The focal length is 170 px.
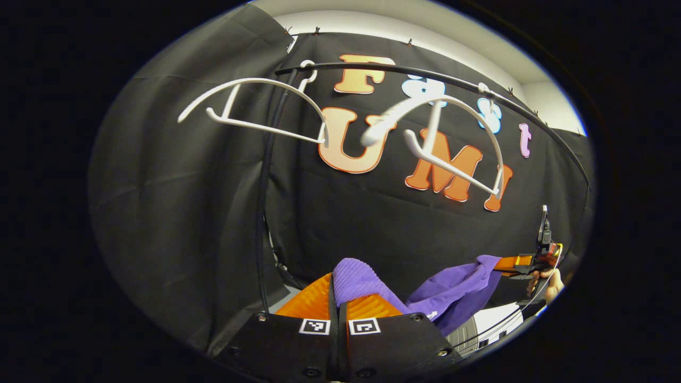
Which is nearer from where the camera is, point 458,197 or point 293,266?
point 458,197

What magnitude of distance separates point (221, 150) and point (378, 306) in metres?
0.72

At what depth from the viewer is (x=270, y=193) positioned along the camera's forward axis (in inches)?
35.45

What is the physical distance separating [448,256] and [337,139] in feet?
3.13

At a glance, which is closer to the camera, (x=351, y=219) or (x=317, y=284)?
(x=317, y=284)

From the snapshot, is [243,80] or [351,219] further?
[351,219]

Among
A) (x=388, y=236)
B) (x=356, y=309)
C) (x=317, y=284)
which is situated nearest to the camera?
(x=356, y=309)

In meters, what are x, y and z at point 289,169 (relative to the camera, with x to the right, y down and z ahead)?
(-0.272, -0.152, 0.875)

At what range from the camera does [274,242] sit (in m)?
1.03

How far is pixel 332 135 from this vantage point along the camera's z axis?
2.485ft

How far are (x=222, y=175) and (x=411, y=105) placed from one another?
0.71m

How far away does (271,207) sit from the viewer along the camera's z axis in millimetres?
934

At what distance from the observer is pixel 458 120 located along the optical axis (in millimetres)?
581

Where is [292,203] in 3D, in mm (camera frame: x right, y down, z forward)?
(-268, 56, 943)

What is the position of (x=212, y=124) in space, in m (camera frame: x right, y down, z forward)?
(-0.472, -0.296, 0.442)

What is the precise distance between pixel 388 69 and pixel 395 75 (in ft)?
1.94

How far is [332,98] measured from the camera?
69.5 cm

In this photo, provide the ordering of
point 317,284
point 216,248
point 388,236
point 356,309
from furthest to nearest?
point 388,236 → point 216,248 → point 317,284 → point 356,309

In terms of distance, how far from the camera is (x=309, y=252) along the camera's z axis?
101.2 cm

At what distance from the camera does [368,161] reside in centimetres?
76.0

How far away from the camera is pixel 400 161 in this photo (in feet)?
2.37

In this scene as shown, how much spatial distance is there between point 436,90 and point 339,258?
3.890 feet

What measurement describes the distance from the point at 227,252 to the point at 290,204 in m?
0.47
